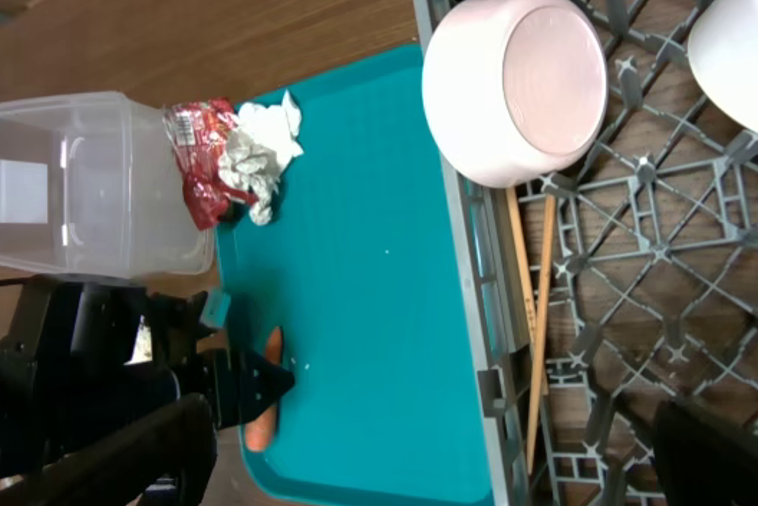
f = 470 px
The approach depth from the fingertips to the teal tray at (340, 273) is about 32.6 centimeters.
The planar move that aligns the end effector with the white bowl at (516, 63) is 4.2 centimeters to the right and 5.8 centimeters up.
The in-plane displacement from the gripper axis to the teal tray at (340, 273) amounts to 9.1 centimeters to the left and 13.6 centimeters down.
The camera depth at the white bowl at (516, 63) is 24.2 centimeters.
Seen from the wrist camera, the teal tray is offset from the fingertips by 9.1 centimeters to the left.
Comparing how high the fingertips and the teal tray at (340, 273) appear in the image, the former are lower.
